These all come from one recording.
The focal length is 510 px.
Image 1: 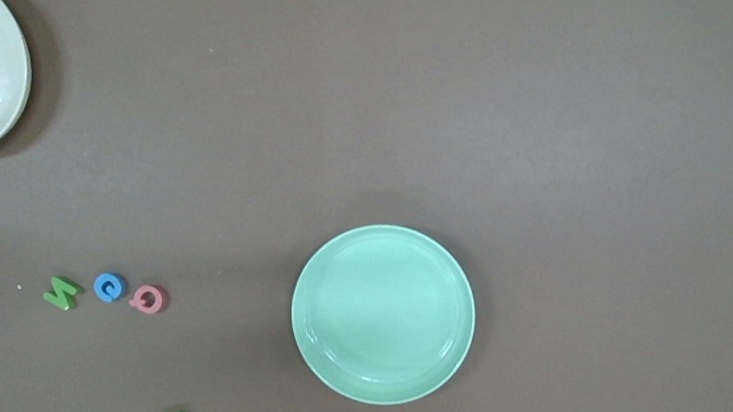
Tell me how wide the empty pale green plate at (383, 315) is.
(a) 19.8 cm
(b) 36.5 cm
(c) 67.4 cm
(a)
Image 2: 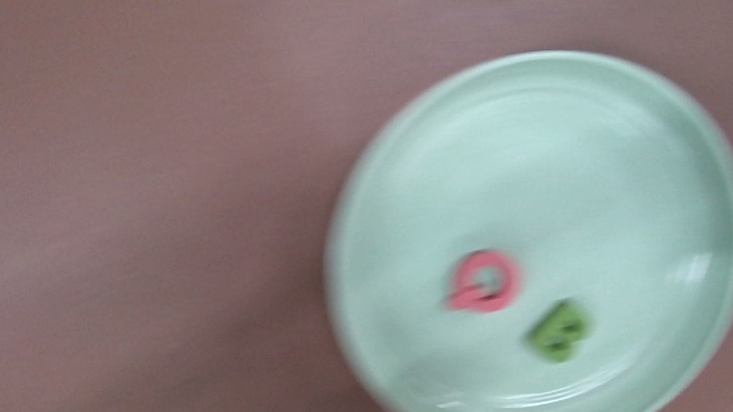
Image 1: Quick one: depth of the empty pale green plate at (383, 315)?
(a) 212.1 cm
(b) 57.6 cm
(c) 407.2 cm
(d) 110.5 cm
(b)
